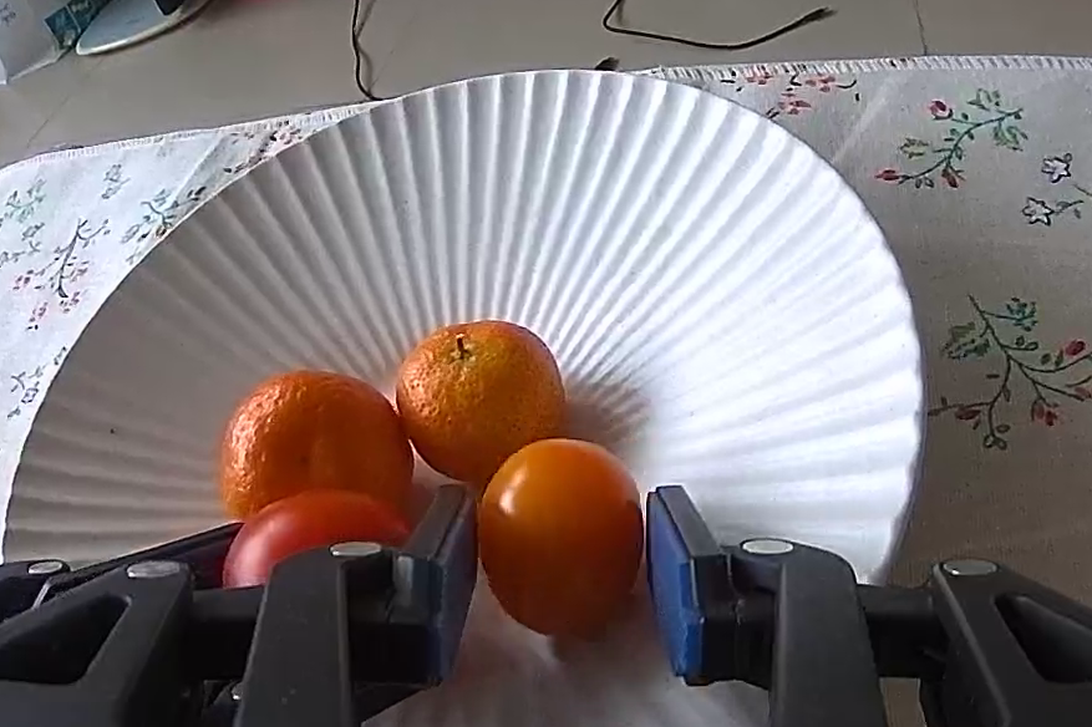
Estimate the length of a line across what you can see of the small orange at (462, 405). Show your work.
True size ≈ 3.5 cm
Edge pixels: (410, 440), (547, 349)
Apparent size = √((547 - 410)² + (440 - 349)²) = 164 px
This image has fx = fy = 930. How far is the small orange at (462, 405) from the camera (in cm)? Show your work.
Distance = focal length · true size / apparent size = 930 · 3.5 / 164 = 19.8 cm
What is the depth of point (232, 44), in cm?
117.5
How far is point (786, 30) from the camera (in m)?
0.888
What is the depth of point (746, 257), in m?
0.201
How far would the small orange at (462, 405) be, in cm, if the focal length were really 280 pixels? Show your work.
Distance = focal length · true size / apparent size = 280 · 3.5 / 164 = 6.0 cm
